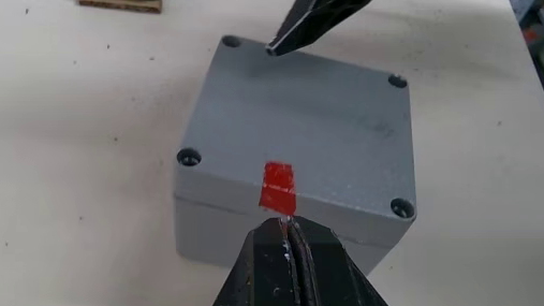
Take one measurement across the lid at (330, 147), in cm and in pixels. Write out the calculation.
Physical size ≈ 7.4 cm
Endpoints: (193, 114), (413, 168)
Apparent size = √((413 - 193)² + (168 - 114)²) = 227 px
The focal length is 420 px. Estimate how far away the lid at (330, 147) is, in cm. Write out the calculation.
Depth = focal length · physical size / apparent size = 420 · 7.4 / 227 = 13.7 cm
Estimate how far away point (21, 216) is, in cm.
16.6
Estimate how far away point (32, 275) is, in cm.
15.3
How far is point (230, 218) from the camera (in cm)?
14.0
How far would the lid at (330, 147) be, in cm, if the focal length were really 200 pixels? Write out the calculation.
Depth = focal length · physical size / apparent size = 200 · 7.4 / 227 = 6.5 cm
